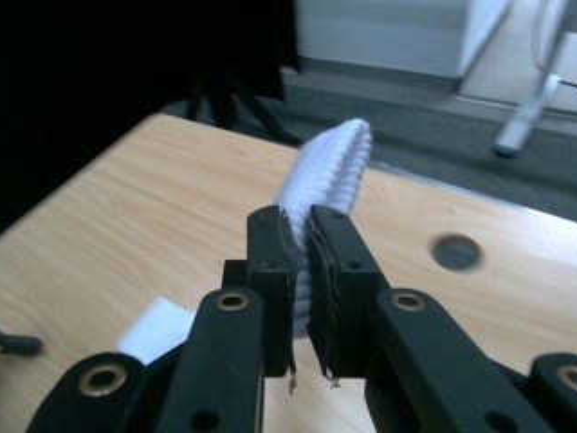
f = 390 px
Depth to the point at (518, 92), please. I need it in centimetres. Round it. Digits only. 175
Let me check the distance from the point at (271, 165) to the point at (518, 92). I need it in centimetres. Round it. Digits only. 163
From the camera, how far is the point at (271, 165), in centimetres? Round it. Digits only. 56
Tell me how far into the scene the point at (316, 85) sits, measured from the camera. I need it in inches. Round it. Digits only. 81
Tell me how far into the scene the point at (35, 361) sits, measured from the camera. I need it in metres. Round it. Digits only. 0.40
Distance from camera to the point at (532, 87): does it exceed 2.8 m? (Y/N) N
